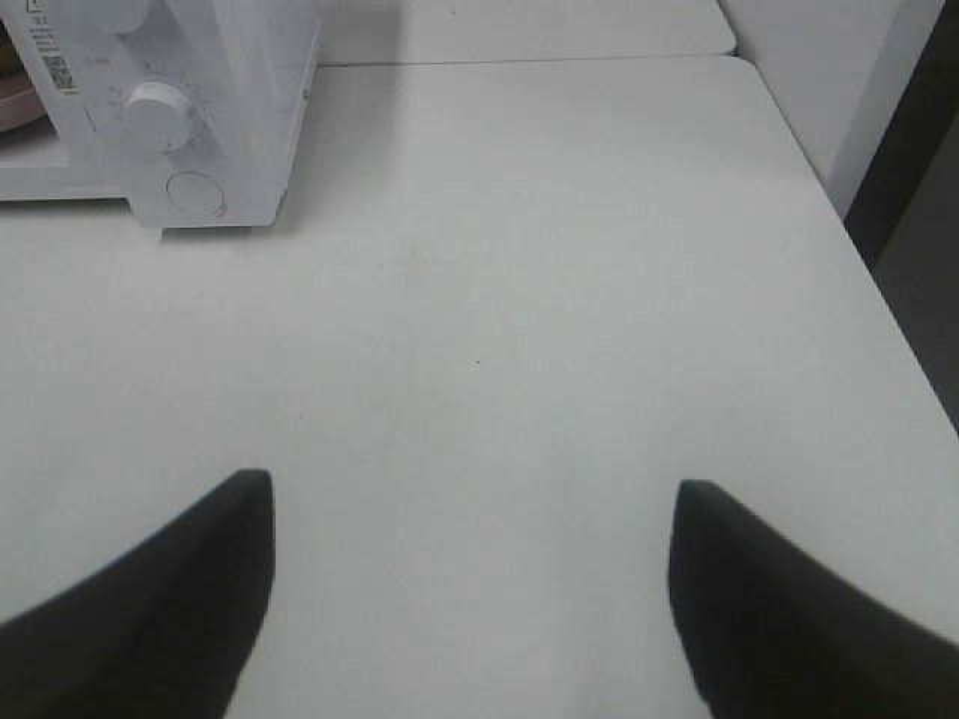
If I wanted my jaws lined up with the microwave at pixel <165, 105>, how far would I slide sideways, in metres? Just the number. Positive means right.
-0.170
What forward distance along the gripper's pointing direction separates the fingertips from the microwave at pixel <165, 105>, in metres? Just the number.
0.344
